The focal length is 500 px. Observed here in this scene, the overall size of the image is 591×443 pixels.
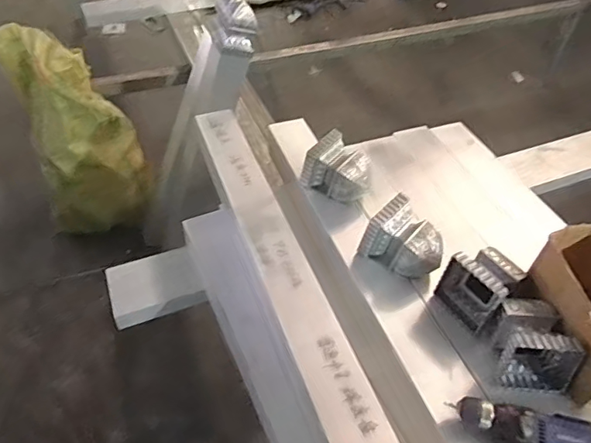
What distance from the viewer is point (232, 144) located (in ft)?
3.953

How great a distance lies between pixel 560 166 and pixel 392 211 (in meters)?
0.832

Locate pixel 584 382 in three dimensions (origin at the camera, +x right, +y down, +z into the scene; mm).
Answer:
(444, 248, 775)

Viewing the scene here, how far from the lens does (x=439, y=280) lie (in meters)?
0.930

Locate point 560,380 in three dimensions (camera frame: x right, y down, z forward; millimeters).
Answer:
(427, 256, 811)

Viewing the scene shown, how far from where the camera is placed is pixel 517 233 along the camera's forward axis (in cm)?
102.4

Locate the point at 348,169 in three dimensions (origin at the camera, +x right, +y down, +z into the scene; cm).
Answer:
(11.4, -11.1, 105.8)

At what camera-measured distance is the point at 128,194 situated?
1.838m

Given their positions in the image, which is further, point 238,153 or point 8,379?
point 8,379

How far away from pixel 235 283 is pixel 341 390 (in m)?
0.358

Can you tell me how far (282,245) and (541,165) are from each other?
0.947 m

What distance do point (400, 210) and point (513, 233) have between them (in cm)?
26.5

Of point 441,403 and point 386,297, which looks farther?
point 386,297

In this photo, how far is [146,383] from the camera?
163.8 cm

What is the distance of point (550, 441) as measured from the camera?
71.5 centimetres

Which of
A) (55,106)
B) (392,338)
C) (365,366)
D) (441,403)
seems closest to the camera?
(441,403)

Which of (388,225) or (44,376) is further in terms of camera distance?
(44,376)

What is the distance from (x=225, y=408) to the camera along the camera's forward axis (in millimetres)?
1607

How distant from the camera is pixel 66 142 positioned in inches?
64.25

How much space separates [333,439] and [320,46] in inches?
68.80

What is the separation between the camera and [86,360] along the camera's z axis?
1.663 m

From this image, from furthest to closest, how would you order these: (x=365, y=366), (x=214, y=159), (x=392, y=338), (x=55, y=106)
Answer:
(x=55, y=106)
(x=214, y=159)
(x=365, y=366)
(x=392, y=338)

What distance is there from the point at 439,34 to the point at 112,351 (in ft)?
6.707
